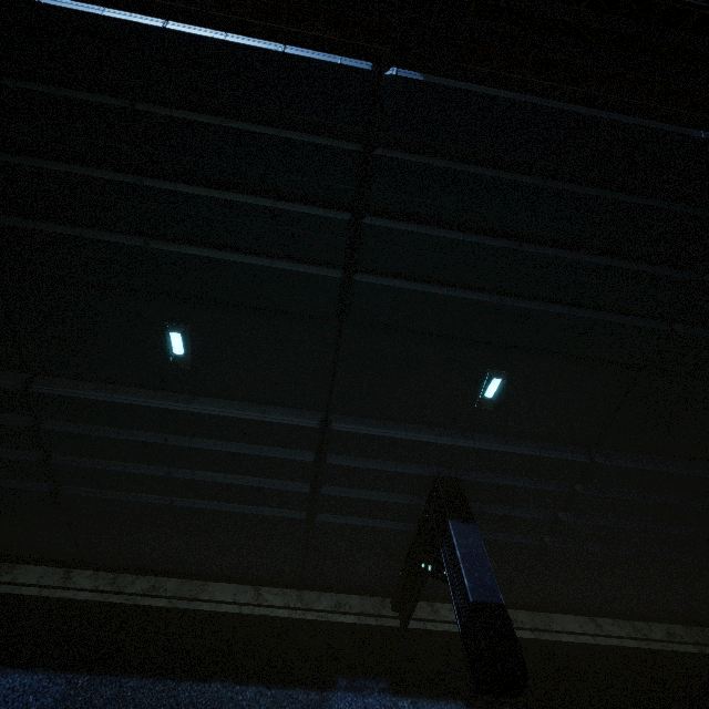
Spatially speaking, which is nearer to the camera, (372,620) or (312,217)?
(312,217)

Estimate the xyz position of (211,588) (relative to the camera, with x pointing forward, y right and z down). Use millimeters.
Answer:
(9688, -3920, 6403)

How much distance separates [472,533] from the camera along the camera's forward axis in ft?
22.1

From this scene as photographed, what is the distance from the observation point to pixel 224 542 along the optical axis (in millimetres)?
9328

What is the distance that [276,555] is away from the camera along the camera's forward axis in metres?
9.59

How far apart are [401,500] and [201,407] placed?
5.00 metres

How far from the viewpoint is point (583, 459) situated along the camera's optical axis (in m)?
7.82

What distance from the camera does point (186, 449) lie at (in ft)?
25.0

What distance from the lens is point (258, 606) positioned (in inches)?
374

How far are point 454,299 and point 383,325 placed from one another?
1306 millimetres

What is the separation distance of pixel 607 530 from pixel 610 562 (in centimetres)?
136

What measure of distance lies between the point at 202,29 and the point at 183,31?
0.24 m

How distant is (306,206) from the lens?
5523 mm

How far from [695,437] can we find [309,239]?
9.21m

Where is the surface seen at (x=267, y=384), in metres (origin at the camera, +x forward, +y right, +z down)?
(7.15, -1.75, 0.61)

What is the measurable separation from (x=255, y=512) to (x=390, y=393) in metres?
4.52

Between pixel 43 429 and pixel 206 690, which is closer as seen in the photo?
pixel 43 429

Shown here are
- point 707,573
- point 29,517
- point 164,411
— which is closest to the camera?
point 164,411

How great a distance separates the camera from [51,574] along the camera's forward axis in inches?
369

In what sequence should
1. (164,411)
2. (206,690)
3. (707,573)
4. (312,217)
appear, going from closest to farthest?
(312,217) < (164,411) < (206,690) < (707,573)

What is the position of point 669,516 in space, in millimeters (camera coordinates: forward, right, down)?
(8617, 7661, 3945)

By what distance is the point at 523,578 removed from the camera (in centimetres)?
1008

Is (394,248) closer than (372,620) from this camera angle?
Yes
